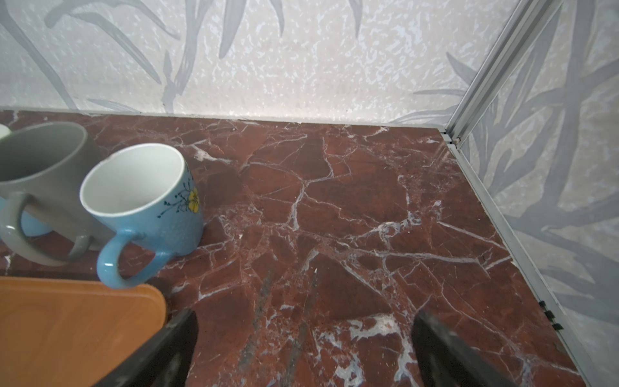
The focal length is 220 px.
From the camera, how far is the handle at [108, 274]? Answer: Approx. 0.162 metres
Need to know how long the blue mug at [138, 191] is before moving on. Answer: Approx. 0.118 metres
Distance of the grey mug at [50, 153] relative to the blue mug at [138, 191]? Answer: Approx. 0.095 metres
